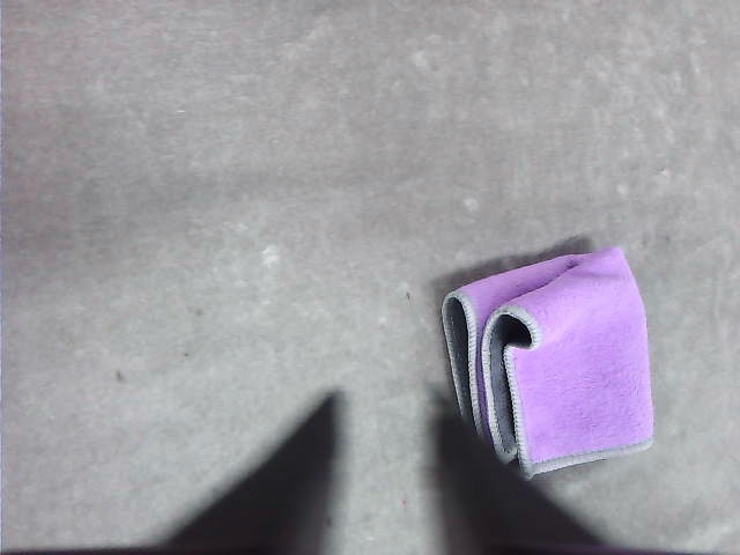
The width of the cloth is 12.1 cm.
